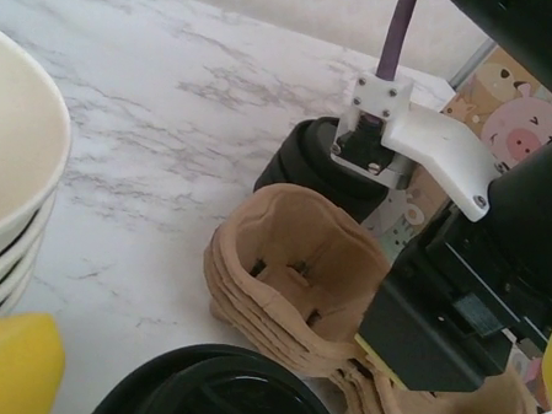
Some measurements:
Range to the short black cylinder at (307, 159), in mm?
343 millimetres.
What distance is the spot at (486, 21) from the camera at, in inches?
6.0 inches.
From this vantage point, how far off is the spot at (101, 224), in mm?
306 millimetres.
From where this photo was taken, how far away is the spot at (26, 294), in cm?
25.6 centimetres.
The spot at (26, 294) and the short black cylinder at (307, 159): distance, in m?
0.192 metres.
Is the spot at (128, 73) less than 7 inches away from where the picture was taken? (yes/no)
No.
